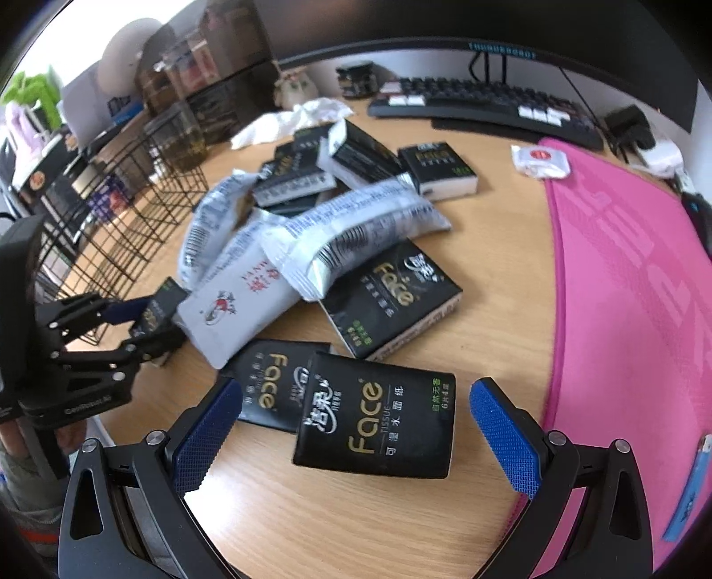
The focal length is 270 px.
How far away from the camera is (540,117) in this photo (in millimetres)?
215

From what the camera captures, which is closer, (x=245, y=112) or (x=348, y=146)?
(x=348, y=146)

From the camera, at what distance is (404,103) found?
0.909 feet

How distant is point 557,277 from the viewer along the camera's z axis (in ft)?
0.455

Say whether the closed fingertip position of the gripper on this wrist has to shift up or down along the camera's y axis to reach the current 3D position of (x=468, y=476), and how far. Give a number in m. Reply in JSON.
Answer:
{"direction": "down", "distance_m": 0.046}

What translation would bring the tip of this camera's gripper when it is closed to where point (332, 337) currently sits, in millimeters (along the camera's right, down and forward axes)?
(-14, -15, 25)

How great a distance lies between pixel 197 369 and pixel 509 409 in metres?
0.182

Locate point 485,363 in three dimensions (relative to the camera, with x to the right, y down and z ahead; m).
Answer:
(0.067, 0.033, 0.127)

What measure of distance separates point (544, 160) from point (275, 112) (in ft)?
1.553

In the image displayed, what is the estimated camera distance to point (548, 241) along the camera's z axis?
155 mm

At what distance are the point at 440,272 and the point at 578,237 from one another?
0.121m

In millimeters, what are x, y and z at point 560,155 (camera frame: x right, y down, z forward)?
(188, -132, 171)

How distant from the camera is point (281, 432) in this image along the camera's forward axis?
13.1cm

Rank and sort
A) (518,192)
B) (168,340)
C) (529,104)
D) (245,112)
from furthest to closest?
(245,112), (529,104), (518,192), (168,340)

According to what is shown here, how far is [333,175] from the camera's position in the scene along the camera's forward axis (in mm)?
182

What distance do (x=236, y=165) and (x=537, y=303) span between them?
0.380 meters

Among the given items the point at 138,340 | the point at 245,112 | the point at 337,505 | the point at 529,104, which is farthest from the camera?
the point at 245,112

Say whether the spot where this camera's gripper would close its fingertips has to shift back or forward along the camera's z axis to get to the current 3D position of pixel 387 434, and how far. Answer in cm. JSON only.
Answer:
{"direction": "back", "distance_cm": 3.4}

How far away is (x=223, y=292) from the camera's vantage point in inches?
5.97

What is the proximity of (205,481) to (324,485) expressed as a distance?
78mm

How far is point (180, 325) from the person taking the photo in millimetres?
156

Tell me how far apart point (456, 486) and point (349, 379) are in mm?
74

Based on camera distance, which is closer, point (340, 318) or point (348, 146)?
point (340, 318)

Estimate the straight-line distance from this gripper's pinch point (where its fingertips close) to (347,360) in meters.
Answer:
0.020

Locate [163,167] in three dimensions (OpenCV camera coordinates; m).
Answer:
(-0.373, -0.256, 0.392)

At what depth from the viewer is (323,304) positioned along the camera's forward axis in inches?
5.64

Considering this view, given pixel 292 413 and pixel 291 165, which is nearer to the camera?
pixel 292 413
